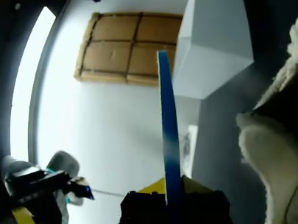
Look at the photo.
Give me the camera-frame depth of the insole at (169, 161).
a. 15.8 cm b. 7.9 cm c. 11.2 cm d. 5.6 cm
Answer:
b
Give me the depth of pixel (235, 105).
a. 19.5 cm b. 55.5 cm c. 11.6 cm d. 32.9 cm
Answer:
d
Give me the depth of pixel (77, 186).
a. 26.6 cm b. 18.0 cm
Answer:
b
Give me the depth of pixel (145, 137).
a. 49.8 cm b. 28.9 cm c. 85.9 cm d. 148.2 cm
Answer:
d
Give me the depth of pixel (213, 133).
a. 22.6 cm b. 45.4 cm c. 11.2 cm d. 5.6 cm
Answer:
b
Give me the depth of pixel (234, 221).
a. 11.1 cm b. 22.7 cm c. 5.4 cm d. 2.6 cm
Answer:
b
